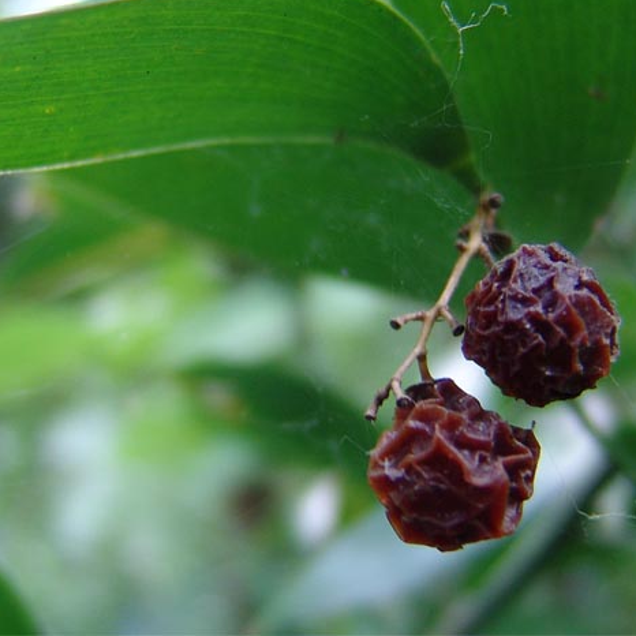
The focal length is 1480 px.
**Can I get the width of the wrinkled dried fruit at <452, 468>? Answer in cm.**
1.2 centimetres

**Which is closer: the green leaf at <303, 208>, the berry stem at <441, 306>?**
the berry stem

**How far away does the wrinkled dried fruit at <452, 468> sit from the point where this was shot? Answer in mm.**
116 millimetres

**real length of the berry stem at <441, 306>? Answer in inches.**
0.9 inches

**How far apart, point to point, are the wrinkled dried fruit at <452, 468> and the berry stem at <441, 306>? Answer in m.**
0.014 metres

